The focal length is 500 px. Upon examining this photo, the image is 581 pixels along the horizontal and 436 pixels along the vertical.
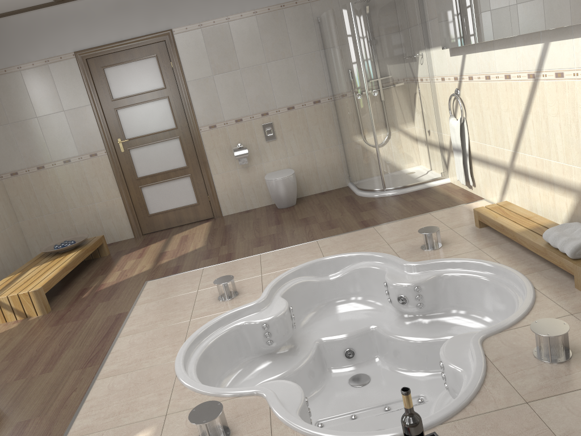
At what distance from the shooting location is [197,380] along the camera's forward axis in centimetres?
272

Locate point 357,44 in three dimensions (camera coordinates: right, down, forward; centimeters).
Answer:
(64, -166, 481)

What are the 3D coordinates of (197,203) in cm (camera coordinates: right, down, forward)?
(-109, -17, 590)

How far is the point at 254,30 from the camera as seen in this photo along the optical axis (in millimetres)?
5462

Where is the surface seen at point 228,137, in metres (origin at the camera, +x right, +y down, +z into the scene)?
(-0.71, -0.92, 5.72)

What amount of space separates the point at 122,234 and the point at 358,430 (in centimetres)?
395

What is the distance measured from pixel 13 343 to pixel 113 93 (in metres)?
2.95

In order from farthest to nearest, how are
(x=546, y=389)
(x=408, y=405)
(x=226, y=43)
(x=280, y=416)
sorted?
(x=226, y=43) → (x=280, y=416) → (x=546, y=389) → (x=408, y=405)

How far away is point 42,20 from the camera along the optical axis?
208 inches

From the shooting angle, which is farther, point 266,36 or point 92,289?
point 266,36

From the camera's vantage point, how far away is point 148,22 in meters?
5.36

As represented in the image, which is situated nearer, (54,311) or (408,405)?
(408,405)

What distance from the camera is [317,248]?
4.13m

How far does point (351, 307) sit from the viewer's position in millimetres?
3803

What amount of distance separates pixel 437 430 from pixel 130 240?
4.66 metres

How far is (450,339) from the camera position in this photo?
2.54 meters

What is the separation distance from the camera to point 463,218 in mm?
4035

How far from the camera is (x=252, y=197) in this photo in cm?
592

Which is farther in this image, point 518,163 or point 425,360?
point 518,163

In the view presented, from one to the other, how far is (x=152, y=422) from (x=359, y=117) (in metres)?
3.61

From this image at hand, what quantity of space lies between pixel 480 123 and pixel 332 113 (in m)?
2.02

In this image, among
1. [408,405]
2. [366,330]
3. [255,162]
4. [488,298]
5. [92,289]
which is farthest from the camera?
[255,162]

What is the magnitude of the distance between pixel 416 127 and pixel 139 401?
3648 mm
